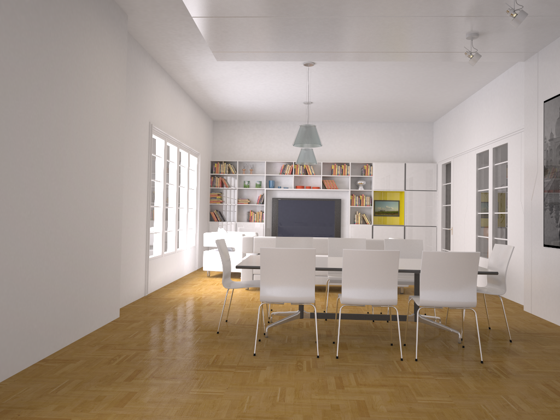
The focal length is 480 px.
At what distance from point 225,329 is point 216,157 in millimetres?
7393

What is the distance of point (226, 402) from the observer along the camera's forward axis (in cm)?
310

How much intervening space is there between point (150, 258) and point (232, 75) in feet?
10.7

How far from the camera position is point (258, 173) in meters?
11.8

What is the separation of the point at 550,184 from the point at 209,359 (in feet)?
14.5

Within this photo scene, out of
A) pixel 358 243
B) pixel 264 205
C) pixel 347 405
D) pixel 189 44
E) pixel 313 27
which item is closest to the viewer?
pixel 347 405

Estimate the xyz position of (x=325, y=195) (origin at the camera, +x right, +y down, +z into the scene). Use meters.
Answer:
(1.09, -0.10, 11.72)

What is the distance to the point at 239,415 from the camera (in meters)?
2.89

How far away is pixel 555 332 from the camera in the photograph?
5174 millimetres

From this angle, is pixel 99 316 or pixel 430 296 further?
pixel 99 316

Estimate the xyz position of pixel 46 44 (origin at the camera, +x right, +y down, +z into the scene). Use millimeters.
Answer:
(-1883, -1251, 3905)

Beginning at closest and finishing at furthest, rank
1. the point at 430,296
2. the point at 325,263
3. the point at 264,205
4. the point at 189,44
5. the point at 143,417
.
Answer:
the point at 143,417 → the point at 430,296 → the point at 325,263 → the point at 189,44 → the point at 264,205

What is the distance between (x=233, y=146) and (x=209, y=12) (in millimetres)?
6883

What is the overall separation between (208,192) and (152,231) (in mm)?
4126

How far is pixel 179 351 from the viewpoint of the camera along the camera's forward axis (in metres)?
4.20

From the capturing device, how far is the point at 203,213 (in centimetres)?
1093

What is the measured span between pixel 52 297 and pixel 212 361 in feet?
4.75

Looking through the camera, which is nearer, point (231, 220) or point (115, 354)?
point (115, 354)

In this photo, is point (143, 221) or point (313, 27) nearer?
point (313, 27)

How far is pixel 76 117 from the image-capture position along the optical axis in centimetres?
445

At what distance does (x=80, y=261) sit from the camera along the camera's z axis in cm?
456

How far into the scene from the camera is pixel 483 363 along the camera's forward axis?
159 inches

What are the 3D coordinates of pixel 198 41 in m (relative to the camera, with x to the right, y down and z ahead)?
(-1.09, -2.12, 6.47)
